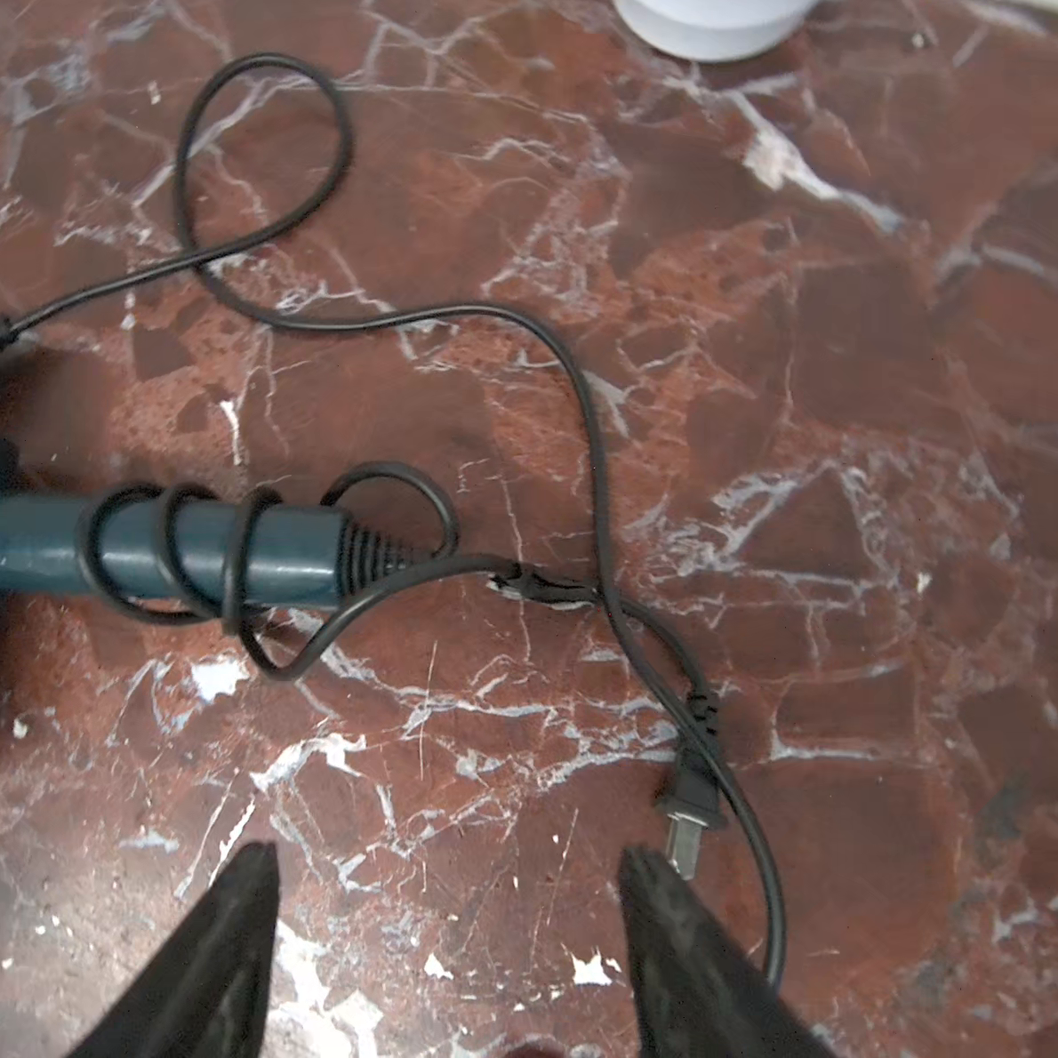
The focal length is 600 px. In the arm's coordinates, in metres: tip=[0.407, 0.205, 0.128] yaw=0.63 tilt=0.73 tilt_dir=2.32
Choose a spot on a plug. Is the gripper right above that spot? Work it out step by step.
Plug: pixel (683, 815)
Where the gripper would land: (483, 780)
Gap right in the picture ≈ 0.065 m
Gap up in the picture ≈ -0.008 m
Picture right, in the arm's axes = (cos(yaw), sin(yaw)) = (cos(0.63), sin(0.63)) = (0.808, 0.589)
Picture up, in the arm's axes = (-sin(yaw), cos(yaw)) = (-0.589, 0.808)
Move = gap right × picture right + gap up × picture up = 0.065 × (0.808, 0.589) + (-0.008) × (-0.589, 0.808) = (0.057, 0.032) m
Goal = tip + move = (0.407, 0.205) + (0.057, 0.032) = (0.464, 0.237) m
Distance to move = √(0.057² + 0.032²) = 0.065 m
Lined up (within 0.02 m)? 0.065 ≥ 0.02, so no
